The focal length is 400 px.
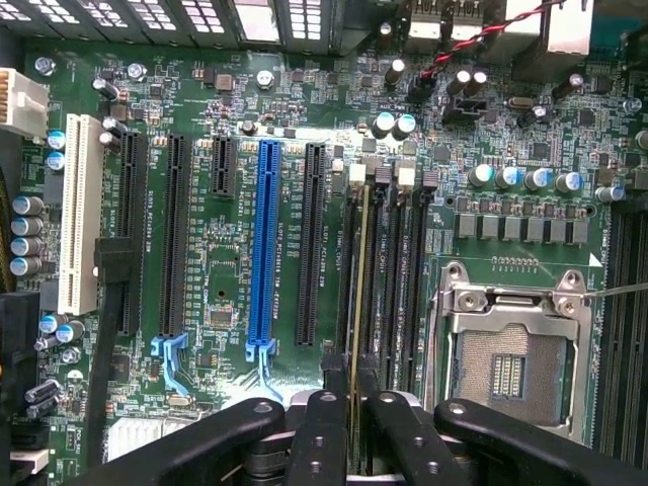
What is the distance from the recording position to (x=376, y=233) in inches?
7.13

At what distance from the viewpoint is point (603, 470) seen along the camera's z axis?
0.250 feet

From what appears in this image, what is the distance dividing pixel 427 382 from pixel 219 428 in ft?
0.397

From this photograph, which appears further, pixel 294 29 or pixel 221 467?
pixel 294 29

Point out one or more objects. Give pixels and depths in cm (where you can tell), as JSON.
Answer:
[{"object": "ram", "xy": [359, 284]}, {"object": "motherboard", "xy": [229, 295], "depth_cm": 18.5}, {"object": "CPU socket", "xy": [511, 365], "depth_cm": 18.5}]

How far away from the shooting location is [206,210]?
18.4 centimetres

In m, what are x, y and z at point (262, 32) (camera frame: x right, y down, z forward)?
(-0.026, -0.091, 0.168)

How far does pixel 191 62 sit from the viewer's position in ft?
0.598

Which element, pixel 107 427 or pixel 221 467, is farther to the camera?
pixel 107 427

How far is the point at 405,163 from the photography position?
181mm

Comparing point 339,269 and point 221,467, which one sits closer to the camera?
point 221,467

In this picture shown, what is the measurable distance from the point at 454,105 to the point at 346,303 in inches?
3.89

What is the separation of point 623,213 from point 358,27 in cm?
14.7

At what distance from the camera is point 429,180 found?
0.166 meters

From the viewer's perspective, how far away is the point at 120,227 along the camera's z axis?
0.176 m

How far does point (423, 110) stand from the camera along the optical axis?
18.4 centimetres

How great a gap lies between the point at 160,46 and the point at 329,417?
0.578 ft

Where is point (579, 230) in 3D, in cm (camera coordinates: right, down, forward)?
(11.6, -0.8, 17.9)
